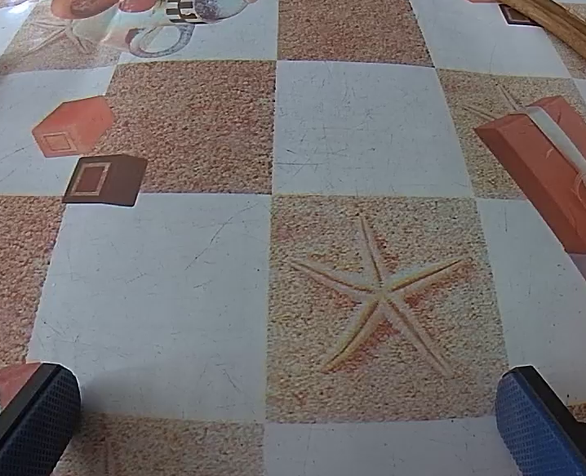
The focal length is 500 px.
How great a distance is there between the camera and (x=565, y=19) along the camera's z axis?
19.4cm

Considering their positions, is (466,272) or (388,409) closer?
(388,409)

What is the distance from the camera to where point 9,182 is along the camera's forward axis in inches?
5.89

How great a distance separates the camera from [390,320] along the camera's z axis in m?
0.13

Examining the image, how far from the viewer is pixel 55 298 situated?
4.97 inches

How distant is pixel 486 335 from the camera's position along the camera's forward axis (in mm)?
123

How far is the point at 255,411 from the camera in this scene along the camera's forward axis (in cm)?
11.2

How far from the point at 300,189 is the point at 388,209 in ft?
0.09

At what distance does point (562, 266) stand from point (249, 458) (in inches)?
4.04

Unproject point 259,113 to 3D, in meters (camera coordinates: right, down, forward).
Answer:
(-0.011, -0.042, 0.168)

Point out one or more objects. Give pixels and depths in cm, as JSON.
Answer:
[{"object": "counter", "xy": [348, 125], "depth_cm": 16.5}]

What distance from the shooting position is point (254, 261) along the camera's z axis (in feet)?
0.44

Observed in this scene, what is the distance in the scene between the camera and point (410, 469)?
10.4 centimetres

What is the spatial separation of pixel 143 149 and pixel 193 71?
42 millimetres

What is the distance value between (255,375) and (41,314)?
0.06 metres

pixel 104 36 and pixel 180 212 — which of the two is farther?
pixel 104 36

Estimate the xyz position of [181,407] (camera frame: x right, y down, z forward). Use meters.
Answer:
(-0.026, 0.040, 0.112)
